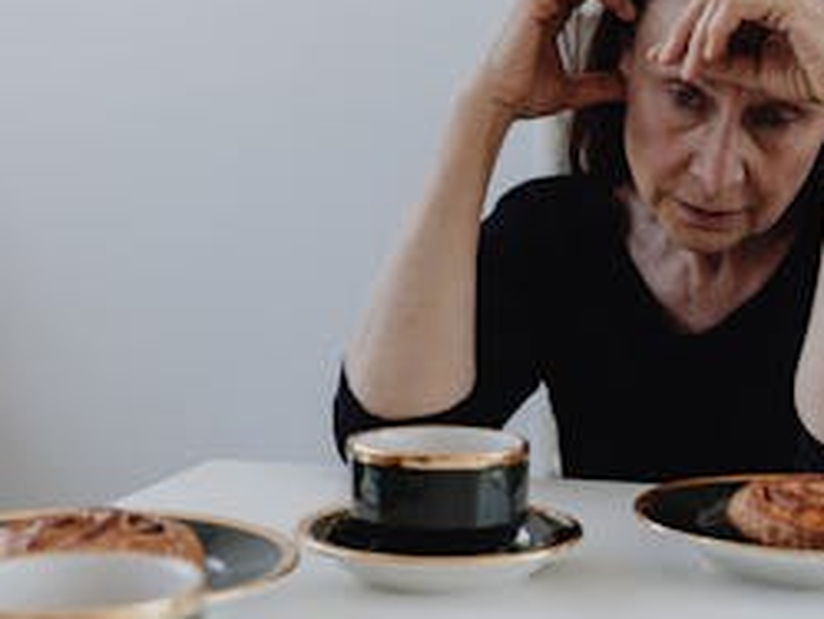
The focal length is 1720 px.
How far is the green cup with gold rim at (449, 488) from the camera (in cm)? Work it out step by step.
Opposite edges: (350, 486), (530, 486)
Actual span ≈ 8.9 cm
Span in pixels = 530 − 350 = 180 px
Distance from the camera = focal length × actual span ÷ span in pixels = 1720 × 8.9 ÷ 180 = 85.0 cm
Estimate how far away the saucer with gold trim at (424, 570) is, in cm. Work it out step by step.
Opposite edges: (300, 538), (583, 538)
Actual span ≈ 13.7 cm
Span in pixels = 583 − 300 = 283 px
Distance from the camera = focal length × actual span ÷ span in pixels = 1720 × 13.7 ÷ 283 = 83.3 cm
